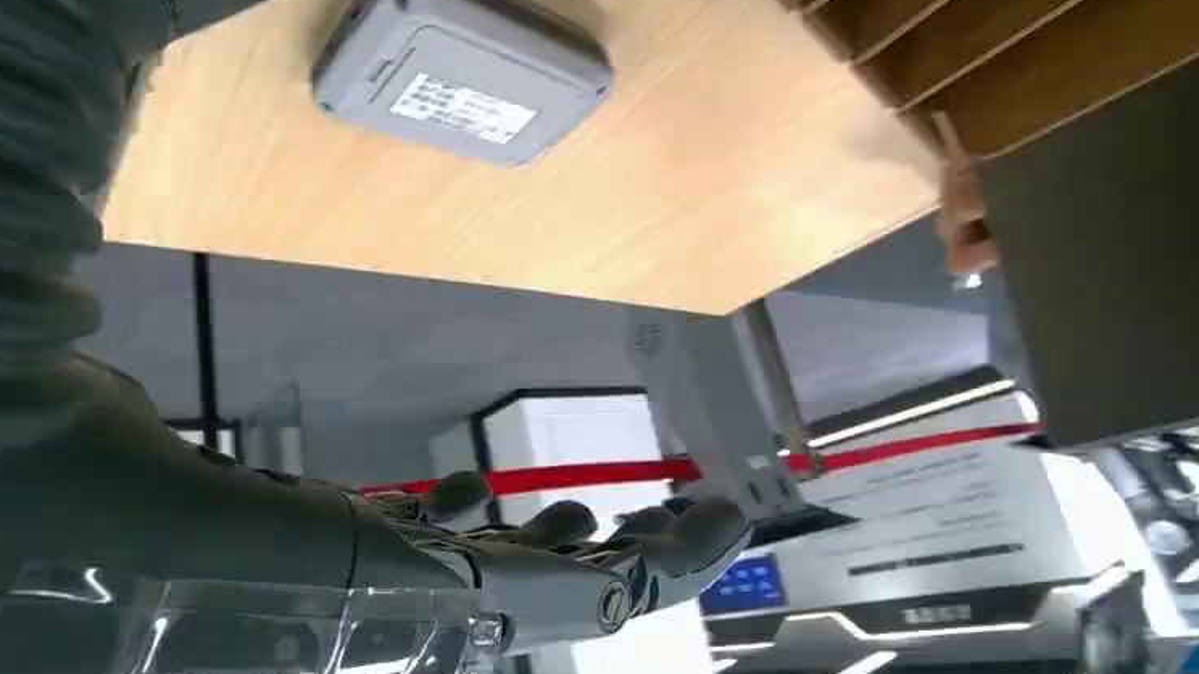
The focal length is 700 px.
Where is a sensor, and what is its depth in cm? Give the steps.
Location: (461, 68)
Edge pixels: (337, 28), (600, 103)
Span in the image = sqrt((600 - 337)**2 + (103 - 28)**2) = 273 px
Physical span ~ 12.3 cm
Distance from the camera = focal length * physical span / span in the image = 700 * 12.3 / 273 = 31.5 cm
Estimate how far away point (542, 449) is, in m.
3.94
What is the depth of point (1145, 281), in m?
0.26
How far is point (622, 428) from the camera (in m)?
4.26
